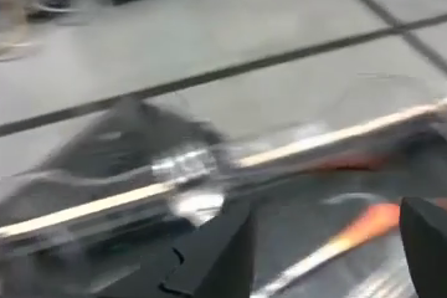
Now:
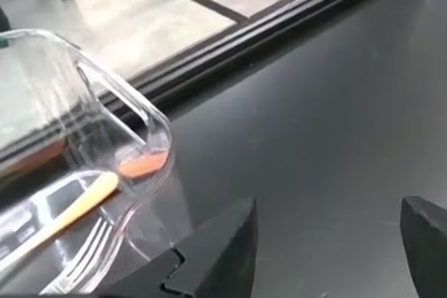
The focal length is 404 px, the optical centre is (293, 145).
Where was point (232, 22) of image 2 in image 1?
[386, 26]
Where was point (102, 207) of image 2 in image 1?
[375, 238]
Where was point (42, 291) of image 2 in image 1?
out of view
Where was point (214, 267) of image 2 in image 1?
on the gripper
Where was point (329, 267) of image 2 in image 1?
out of view
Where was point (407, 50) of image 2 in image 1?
out of view
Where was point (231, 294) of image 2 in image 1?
on the gripper
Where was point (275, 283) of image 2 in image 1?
out of view
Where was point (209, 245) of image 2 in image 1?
on the gripper
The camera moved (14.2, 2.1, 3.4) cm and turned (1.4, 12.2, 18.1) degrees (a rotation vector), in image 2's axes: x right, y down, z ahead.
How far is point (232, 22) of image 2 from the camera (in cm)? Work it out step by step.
In image 1: (386, 26)
Lens distortion: small
Without the rotation = (386, 26) rotated by (-1.4, -12.2, -18.1) degrees = (261, 29)
Shift in x = 261 - 232 = 29 px
Pixels from centre = 261 - 293 = -32 px
Depth = (focal length * move right - pixels from centre * move ahead) / shift = (404 * 14.2 - (-32) * 3.4) / 29 = (5736.8 - (-108.8)) / 29 = 5845.6 / 29 = 201.6 cm
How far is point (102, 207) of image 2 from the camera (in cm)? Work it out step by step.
In image 1: (375, 238)
Lens distortion: small
Without the rotation = (375, 238) rotated by (-1.4, -12.2, -18.1) degrees = (315, 229)
Shift in x = 315 - 102 = 213 px
Pixels from centre = 315 - 293 = 22 px
Depth = (focal length * move right - pixels from centre * move ahead) / shift = (404 * 14.2 - 22 * 3.4) / 213 = (5736.8 - 74.8) / 213 = 5662 / 213 = 26.6 cm
